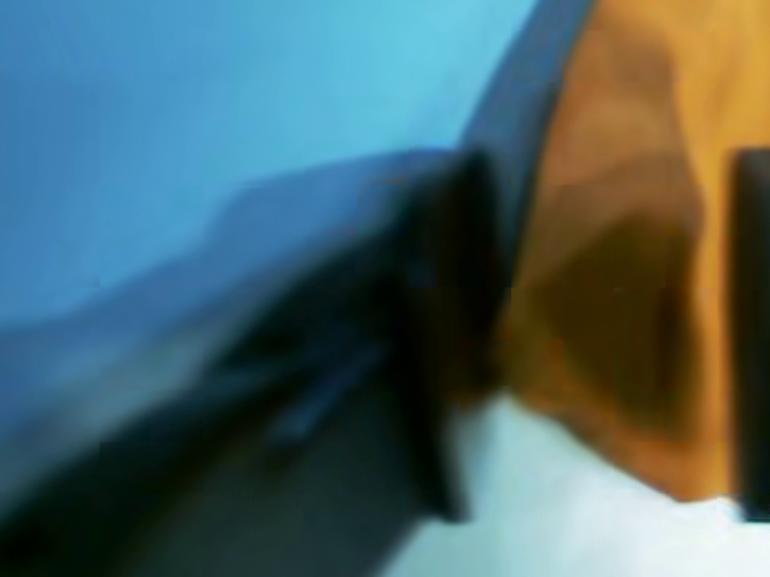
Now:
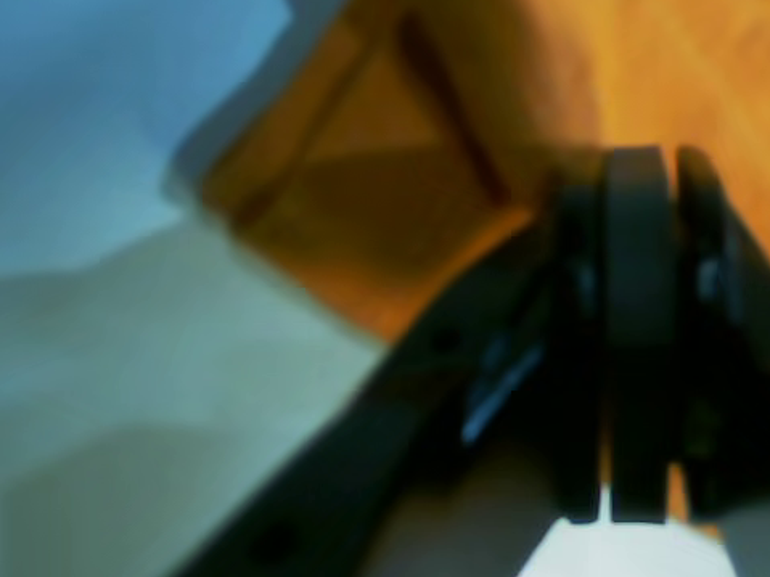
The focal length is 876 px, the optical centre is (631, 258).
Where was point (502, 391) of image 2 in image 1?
on the gripper
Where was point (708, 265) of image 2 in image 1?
on the gripper
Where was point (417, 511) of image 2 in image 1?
on the gripper
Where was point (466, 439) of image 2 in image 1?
on the gripper
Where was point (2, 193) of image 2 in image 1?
out of view
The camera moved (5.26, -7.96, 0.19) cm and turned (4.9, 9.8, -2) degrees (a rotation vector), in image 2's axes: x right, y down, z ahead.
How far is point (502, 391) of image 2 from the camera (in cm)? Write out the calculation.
In image 1: it moves with the camera, so can't triangulate
Depth by eye ≈ 8.5 cm
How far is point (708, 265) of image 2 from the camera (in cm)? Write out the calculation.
In image 1: it moves with the camera, so can't triangulate
Depth by eye ≈ 9.8 cm
